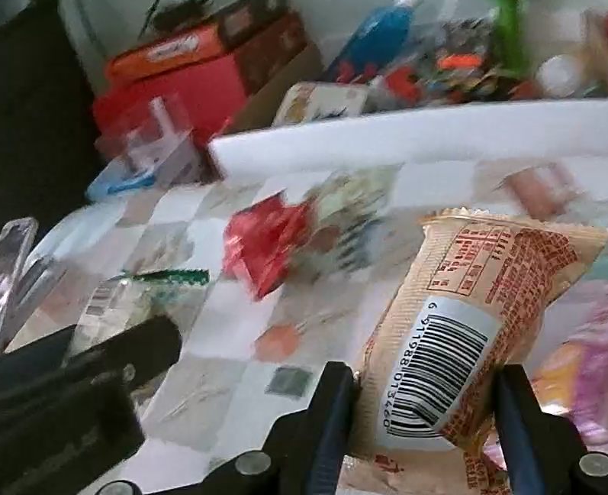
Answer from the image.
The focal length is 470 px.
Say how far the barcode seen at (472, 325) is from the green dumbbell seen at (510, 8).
Straight line: 0.558 meters.
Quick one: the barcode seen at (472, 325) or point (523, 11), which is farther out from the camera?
Point (523, 11).
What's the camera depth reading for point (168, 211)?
0.454 meters or so.
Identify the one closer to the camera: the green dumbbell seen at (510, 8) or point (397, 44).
I'd say the green dumbbell seen at (510, 8).
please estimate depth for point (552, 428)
0.077 meters.
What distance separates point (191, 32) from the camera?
Looks like 0.559 meters.
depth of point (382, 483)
0.105 meters from the camera.
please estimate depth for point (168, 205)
Depth: 0.461 meters.
